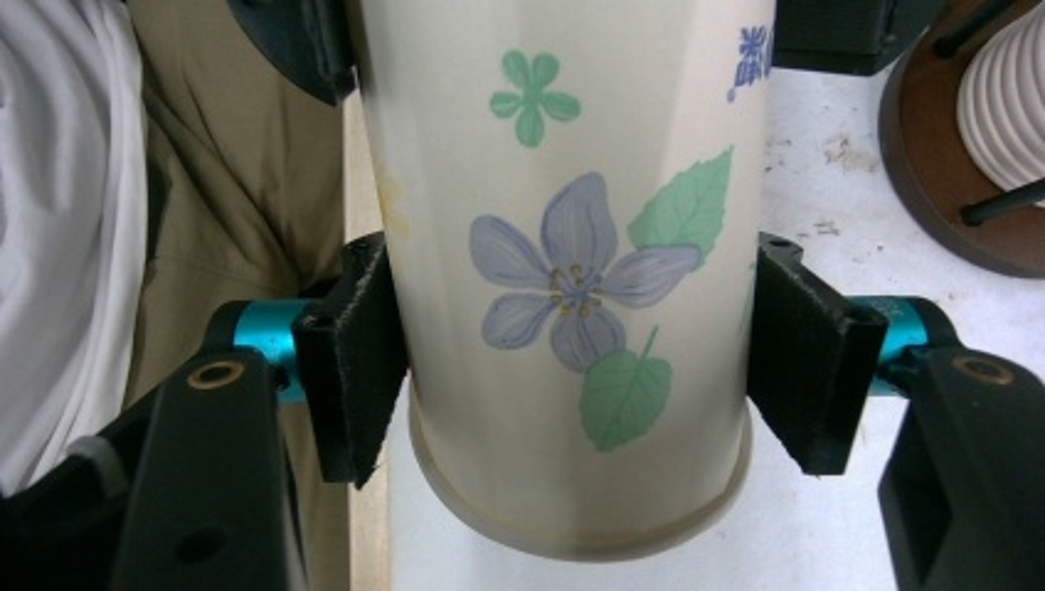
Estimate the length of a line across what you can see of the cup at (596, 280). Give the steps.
True span ≈ 5.6 cm
Edges: (395, 280), (752, 280)
Span in pixels = 752 - 395 = 357 px
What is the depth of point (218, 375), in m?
0.070
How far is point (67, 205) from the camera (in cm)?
23.4
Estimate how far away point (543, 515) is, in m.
0.088
